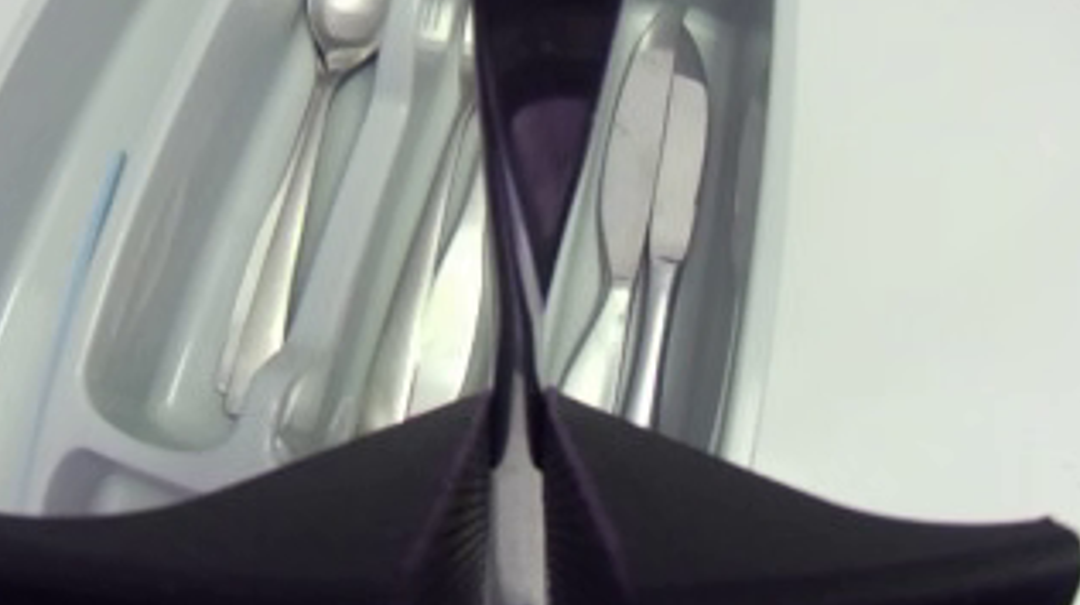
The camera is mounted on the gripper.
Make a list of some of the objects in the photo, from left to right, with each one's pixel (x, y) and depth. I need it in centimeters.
1. silver knife: [627, 186]; 27.2 cm
2. silver knife: [685, 148]; 28.0 cm

